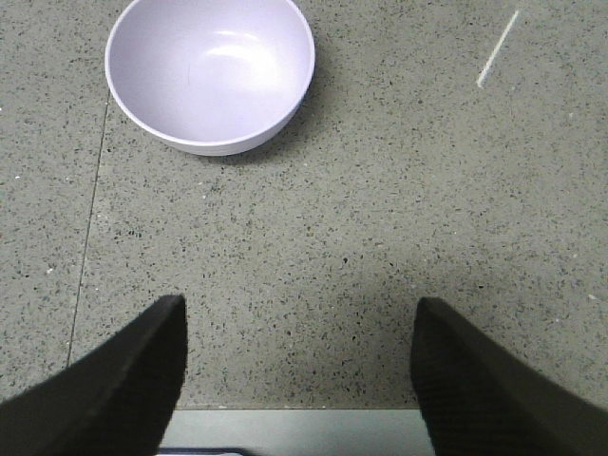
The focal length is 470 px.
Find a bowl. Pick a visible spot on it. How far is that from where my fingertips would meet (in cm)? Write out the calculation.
Where the fingertips would meet: at (303, 331), depth ≈ 12.0 cm
Bowl: at (208, 72), depth ≈ 35.0 cm
Ahead = object depth - fingertip depth = 35.0 - 12.0 = 23.0 cm
Right of the fingertips ≈ -7.0 cm
Down from the fingertips ≈ -13.4 cm
Distance = √(ahead² + right² + down²) = √(23.0² + (-7.0)² + (-13.4)²) = 27.5 cm
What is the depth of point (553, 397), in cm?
7.6
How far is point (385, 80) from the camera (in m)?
0.365
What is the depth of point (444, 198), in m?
0.334
